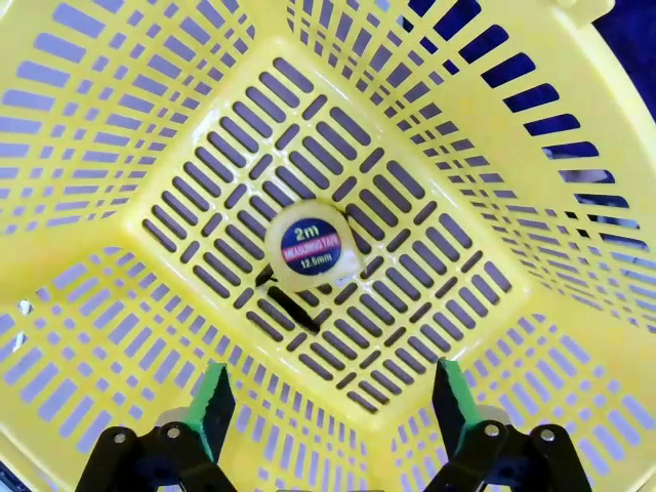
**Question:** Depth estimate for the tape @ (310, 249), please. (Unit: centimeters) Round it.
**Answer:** That's 24 cm.

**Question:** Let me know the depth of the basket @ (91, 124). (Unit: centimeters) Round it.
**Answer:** Somewhere near 15 cm.

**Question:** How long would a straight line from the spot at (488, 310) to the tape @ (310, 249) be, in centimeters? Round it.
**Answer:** About 15 cm, straight-line.

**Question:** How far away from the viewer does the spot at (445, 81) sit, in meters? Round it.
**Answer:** It's about 0.14 m away.

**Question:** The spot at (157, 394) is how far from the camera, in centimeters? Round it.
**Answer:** The spot at (157, 394) sits about 18 cm away.

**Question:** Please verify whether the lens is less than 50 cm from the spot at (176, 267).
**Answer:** yes

